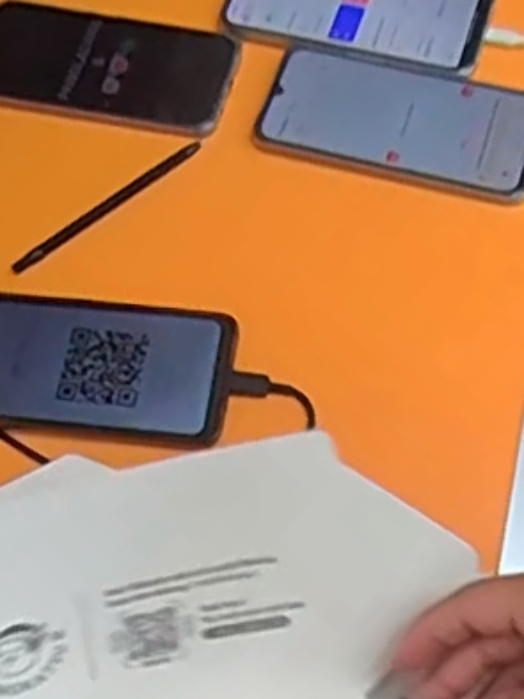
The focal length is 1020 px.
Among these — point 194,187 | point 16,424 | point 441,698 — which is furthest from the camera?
point 194,187

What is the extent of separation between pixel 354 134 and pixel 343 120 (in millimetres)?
12

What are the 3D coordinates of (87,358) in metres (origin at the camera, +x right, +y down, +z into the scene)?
(-0.094, 0.005, 0.562)

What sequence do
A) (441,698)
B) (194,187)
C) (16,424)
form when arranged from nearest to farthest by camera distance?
1. (441,698)
2. (16,424)
3. (194,187)

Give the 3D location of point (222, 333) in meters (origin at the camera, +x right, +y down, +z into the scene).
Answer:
(-0.021, -0.009, 0.557)

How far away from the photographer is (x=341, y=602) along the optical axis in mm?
439

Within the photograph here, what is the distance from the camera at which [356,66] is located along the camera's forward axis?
0.630 meters

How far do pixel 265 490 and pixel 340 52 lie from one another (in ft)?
1.065

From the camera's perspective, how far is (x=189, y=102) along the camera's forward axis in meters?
0.642

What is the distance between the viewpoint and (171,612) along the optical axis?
17.10 inches

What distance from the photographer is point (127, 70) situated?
25.72 inches

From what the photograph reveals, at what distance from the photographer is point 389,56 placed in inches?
24.91

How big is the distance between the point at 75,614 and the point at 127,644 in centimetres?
2.8

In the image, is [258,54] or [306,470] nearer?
[306,470]

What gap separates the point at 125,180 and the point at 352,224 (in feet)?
0.469

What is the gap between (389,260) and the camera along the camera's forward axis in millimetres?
583

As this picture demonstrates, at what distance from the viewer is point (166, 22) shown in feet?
2.211

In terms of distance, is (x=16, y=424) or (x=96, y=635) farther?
(x=16, y=424)

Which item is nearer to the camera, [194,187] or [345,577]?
[345,577]

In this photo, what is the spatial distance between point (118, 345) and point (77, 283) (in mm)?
55

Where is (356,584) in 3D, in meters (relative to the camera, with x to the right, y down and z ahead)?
(0.041, 0.101, 0.439)

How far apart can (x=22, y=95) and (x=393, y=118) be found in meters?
0.233

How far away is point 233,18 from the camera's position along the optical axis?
665mm
